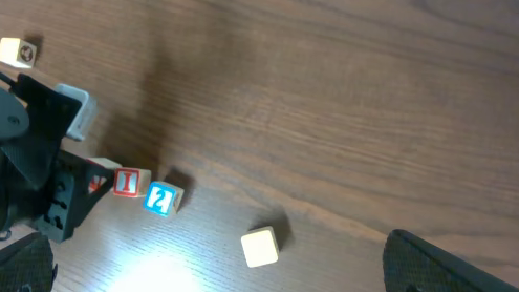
- Is the red-edged block at [133, 178] located on the left relative to the gripper in this image?
- yep
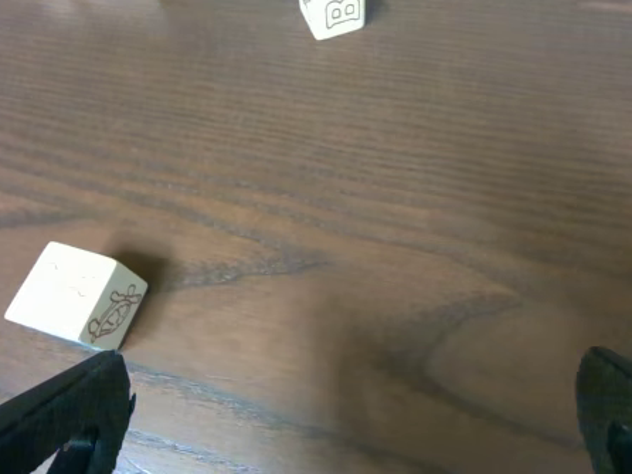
- Is the block at [77, 298] located on the left relative to the gripper in this image?
- yep
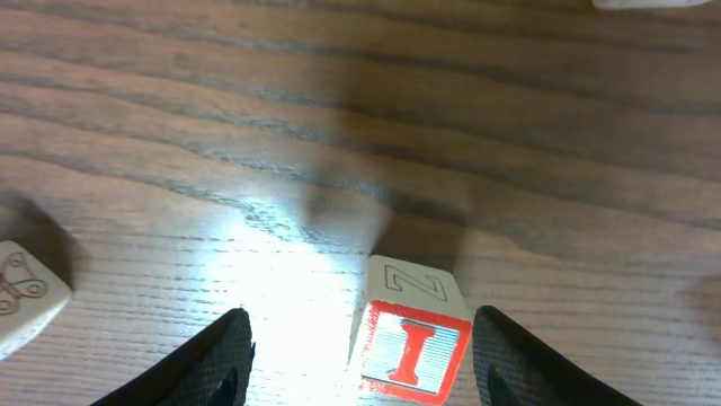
- Is the block at [411, 317] located on the left relative to the gripper in this image?
- nope
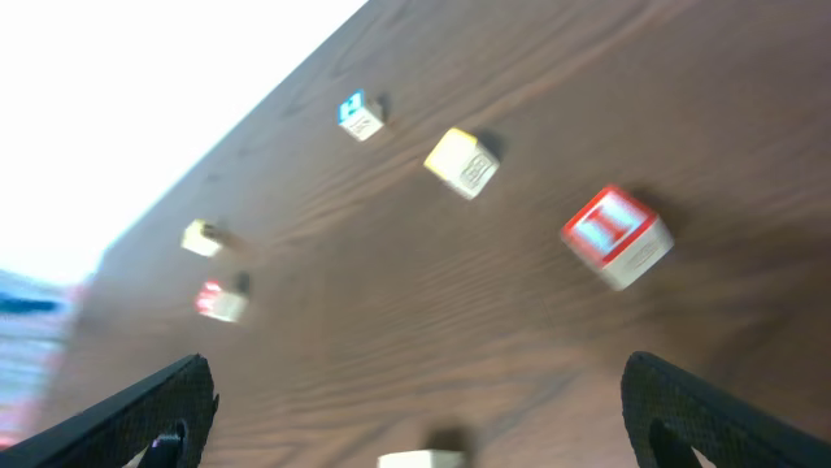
- Is the red-edged block at [616, 234] located on the left relative to the gripper in this image?
- nope
